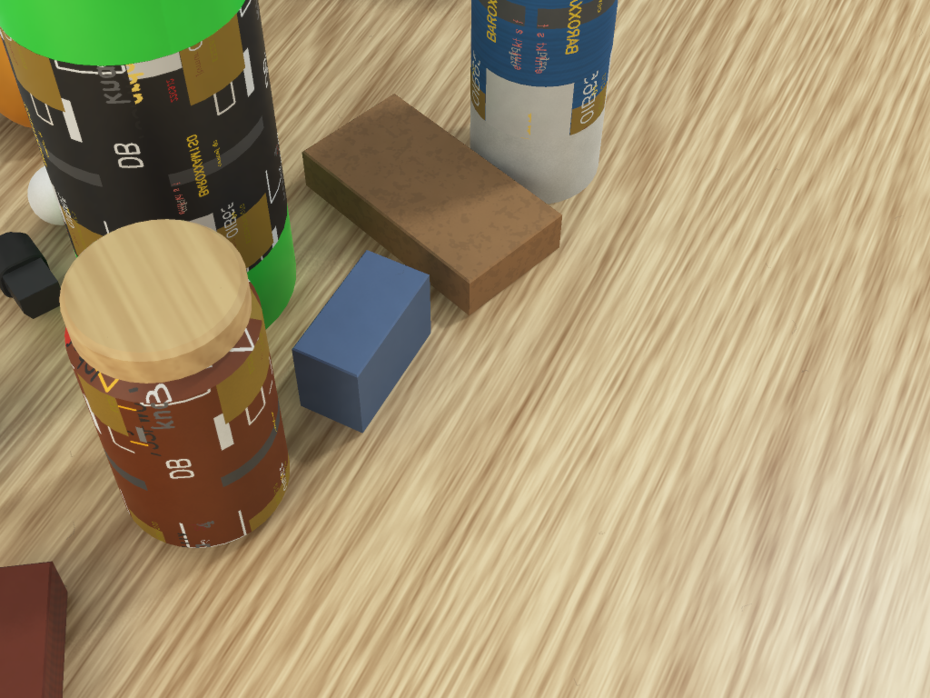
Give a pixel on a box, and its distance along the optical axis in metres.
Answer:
(432, 202), 0.570 metres

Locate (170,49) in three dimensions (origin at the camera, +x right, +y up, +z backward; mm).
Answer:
(-94, 96, -425)

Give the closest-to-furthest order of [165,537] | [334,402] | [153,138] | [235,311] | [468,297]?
[235,311] → [153,138] → [165,537] → [334,402] → [468,297]

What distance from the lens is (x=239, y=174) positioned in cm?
48.4

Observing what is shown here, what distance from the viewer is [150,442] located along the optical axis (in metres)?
0.431

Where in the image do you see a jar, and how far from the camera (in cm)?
[178,380], 41.3 cm

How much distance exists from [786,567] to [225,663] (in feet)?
0.676

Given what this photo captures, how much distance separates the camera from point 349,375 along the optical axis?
496 mm

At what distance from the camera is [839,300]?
0.567m

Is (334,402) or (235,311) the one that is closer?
(235,311)

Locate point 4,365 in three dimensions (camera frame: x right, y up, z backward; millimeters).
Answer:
(-188, -7, -543)

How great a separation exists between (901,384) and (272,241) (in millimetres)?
261

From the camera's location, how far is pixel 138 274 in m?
0.419

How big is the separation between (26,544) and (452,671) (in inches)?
6.54

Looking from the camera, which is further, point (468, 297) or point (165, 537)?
point (468, 297)

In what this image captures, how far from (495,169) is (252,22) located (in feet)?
0.520

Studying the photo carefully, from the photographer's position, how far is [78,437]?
52.2 centimetres

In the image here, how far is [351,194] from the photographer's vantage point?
577 millimetres

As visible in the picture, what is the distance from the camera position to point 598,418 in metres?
0.529
